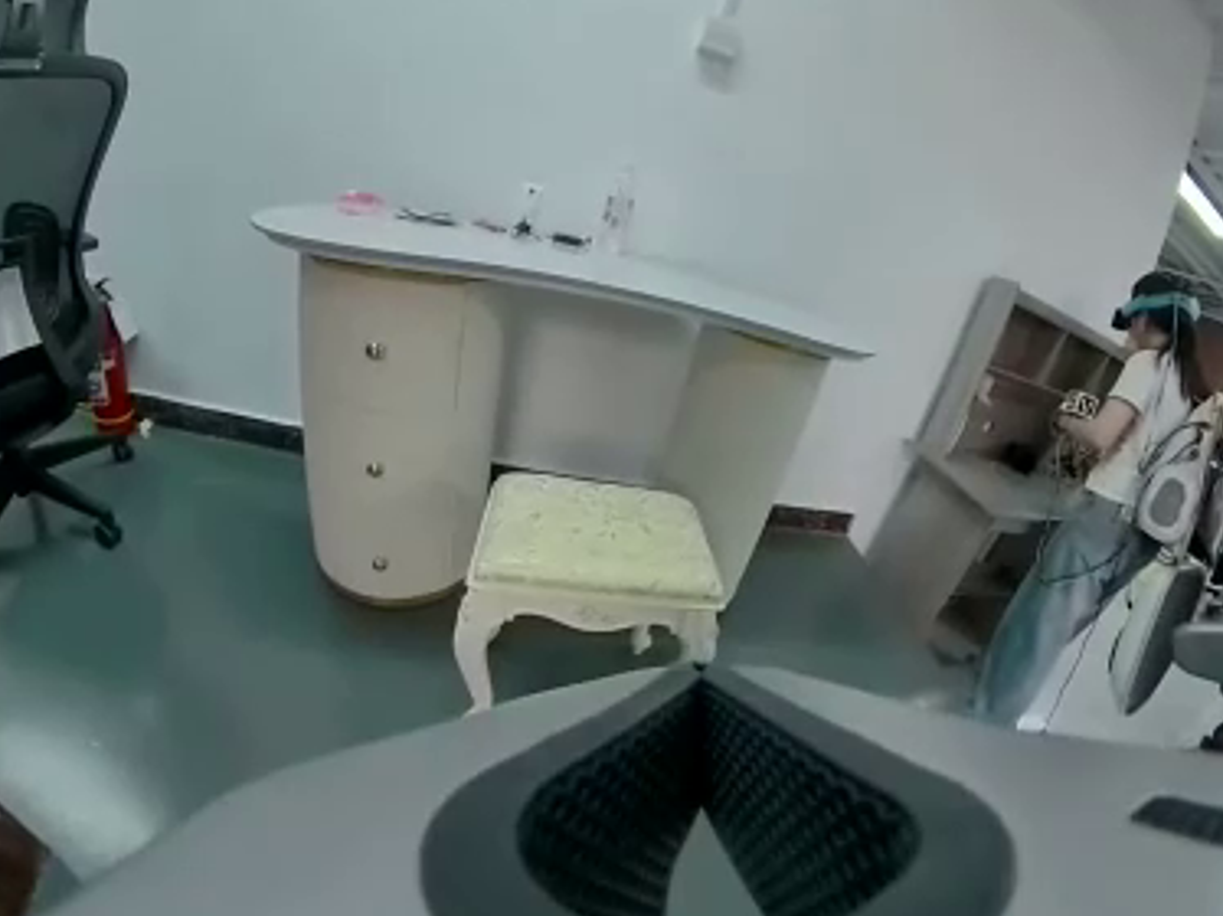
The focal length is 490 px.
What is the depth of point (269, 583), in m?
0.831
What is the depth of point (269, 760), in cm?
55.1
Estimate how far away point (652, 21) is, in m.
0.934
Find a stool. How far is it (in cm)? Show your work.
Location: (580, 554)
Edge pixels: (467, 598), (707, 547)
Apparent span = √((707 − 467)² + (598 − 547)²) = 245 px
Real span ≈ 34.3 cm
Depth = focal length × real span ÷ apparent span = 490 × 34.3 ÷ 245 = 68.6 cm
